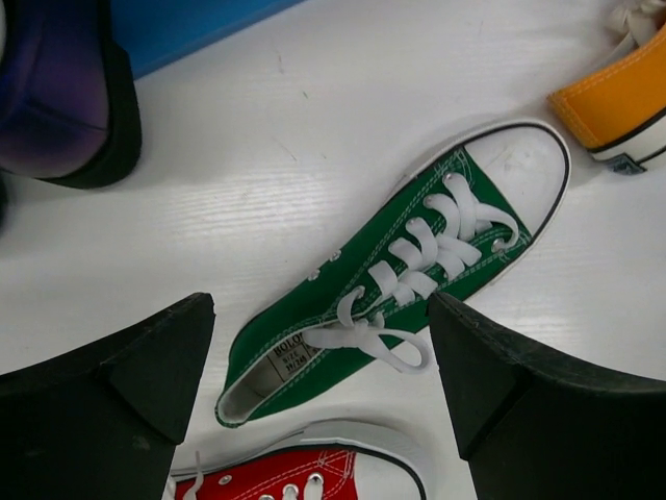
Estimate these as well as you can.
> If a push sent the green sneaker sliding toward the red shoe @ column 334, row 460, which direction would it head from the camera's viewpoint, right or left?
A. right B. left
B
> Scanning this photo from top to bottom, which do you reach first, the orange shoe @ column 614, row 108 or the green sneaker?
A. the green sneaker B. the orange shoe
B
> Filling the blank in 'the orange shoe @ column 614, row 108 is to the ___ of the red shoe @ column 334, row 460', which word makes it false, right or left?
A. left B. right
A
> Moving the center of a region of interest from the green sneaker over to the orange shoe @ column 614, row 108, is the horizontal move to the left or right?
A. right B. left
A
